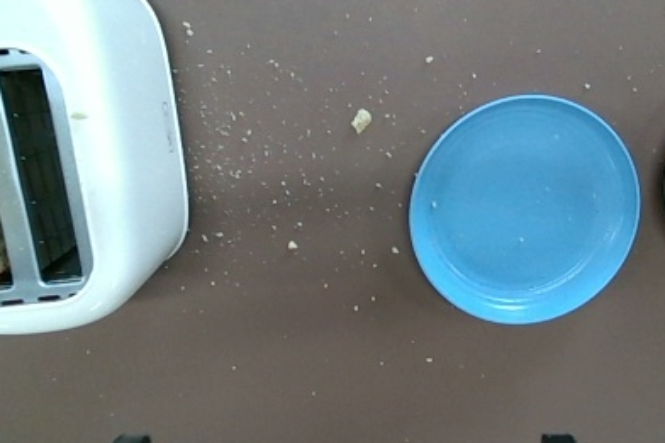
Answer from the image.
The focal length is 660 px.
| the blue plate depth | 56.8 cm. |
| width (the blue plate) | 19.6 cm. |
